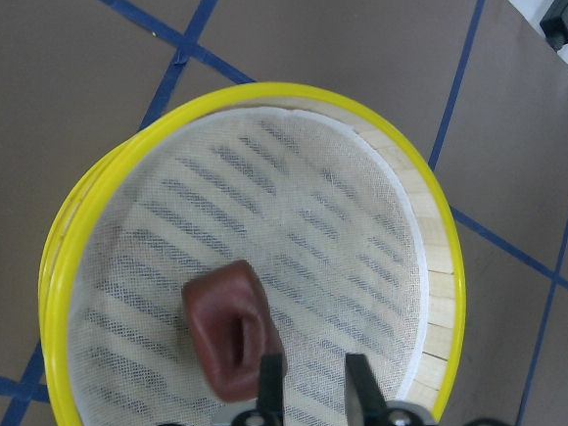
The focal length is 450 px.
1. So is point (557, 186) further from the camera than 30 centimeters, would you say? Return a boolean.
true
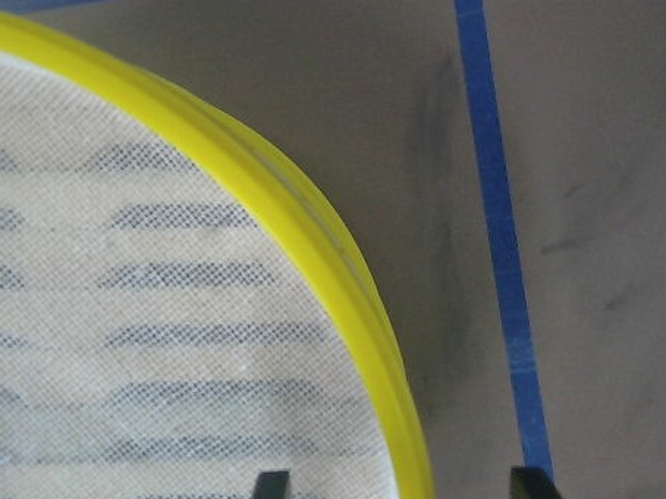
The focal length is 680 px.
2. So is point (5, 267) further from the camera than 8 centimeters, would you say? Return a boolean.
true
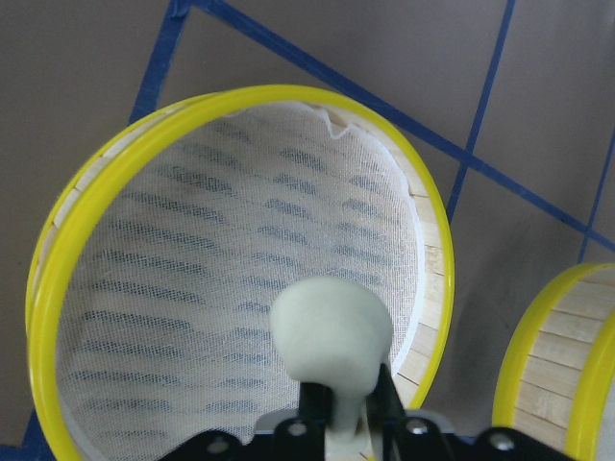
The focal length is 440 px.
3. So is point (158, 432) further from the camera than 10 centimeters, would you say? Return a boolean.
true
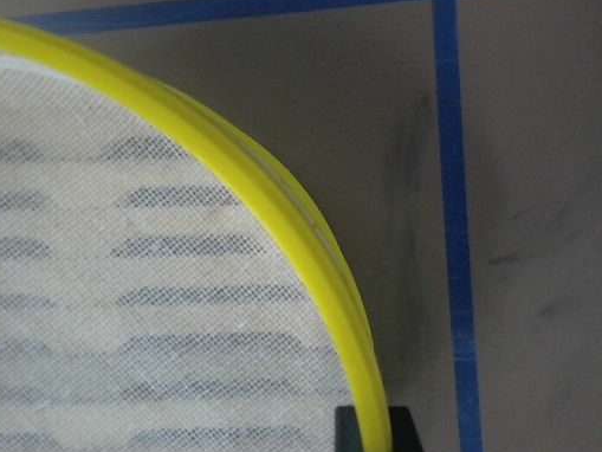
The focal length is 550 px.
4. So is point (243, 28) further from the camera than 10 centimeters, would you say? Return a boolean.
true
